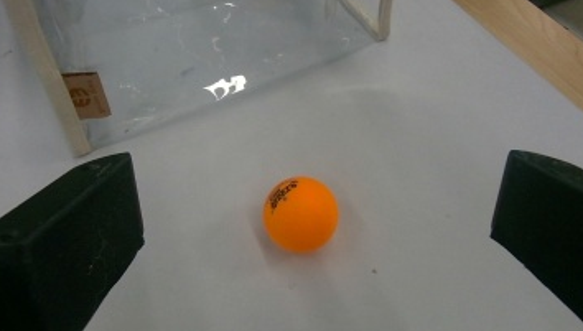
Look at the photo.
Q1. Q: distance between the small orange ball at column 300, row 216 and pixel column 503, row 30?
A1. ~294mm

Q2. I want to know how far the small brown label at column 84, row 97 is from pixel column 562, row 259.
A2. ~222mm

Q3. Checking: how far is pixel column 119, row 88 from pixel column 489, row 37?
A3. ~299mm

Q4. Locate a wooden strip and estimate the distance from the camera (millimeters).
A4. column 537, row 48, 324mm

Q5. what is distance of pixel column 373, row 206 to the camera
A5. ~217mm

